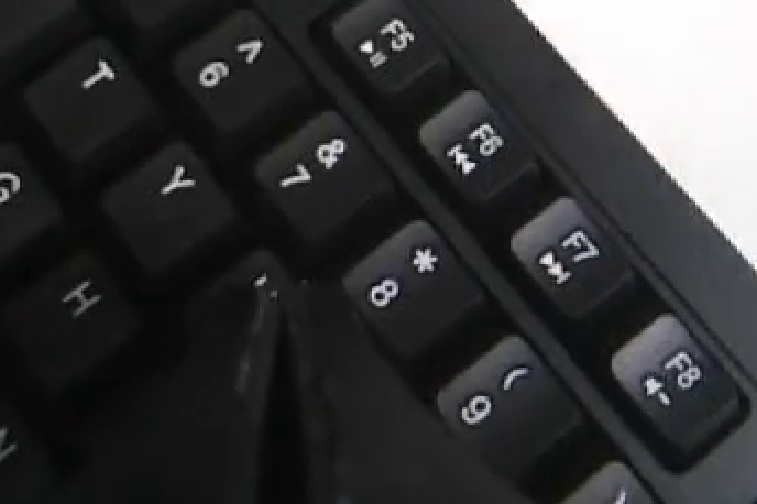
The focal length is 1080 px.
Figure out the three-component gripper-frame offset to the keyboard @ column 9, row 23. Measure in centimetres. Just the number. Count right and up and forward as positive. (-3.7, 3.3, 4.6)
